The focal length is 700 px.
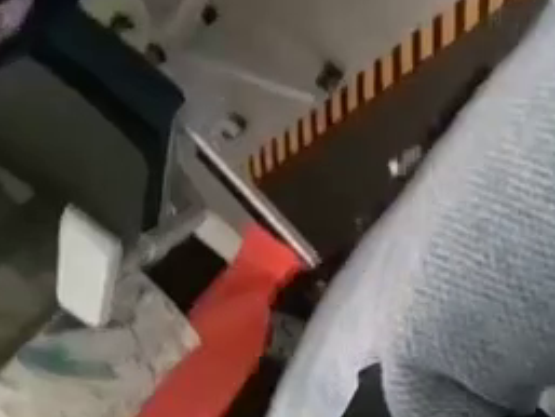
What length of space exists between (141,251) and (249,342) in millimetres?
816

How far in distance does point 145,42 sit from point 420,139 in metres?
0.616

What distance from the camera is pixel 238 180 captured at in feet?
6.544

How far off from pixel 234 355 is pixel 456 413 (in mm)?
1902

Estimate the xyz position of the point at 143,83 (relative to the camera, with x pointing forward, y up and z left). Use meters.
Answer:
(1.181, 0.196, 0.208)

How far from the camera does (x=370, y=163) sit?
167.9 centimetres

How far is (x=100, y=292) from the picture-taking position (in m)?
1.087

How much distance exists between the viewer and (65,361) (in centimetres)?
172.9

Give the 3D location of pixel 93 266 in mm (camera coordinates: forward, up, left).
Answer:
(1057, -88, 263)

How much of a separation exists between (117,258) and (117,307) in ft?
2.824

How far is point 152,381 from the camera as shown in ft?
6.006

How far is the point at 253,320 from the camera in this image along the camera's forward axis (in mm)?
2011

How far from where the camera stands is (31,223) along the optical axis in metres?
1.373

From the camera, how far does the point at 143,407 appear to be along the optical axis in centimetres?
179.4

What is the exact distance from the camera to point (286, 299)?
514mm

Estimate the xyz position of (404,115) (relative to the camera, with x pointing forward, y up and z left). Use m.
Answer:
(1.537, 0.201, -0.282)
